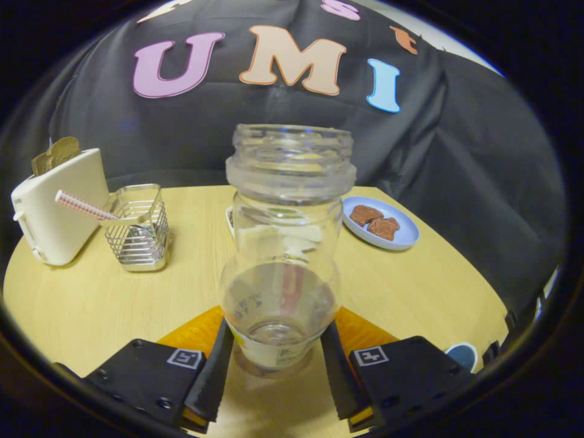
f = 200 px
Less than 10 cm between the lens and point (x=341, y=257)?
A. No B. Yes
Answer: A
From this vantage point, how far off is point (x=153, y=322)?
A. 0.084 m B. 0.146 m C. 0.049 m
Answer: B
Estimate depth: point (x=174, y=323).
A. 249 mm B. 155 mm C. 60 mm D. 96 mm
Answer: B
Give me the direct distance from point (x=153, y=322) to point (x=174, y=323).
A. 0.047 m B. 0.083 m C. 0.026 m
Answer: C
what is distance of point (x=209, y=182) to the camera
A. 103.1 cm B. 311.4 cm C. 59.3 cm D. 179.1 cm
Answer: C
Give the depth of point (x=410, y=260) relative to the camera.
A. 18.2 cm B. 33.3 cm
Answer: B
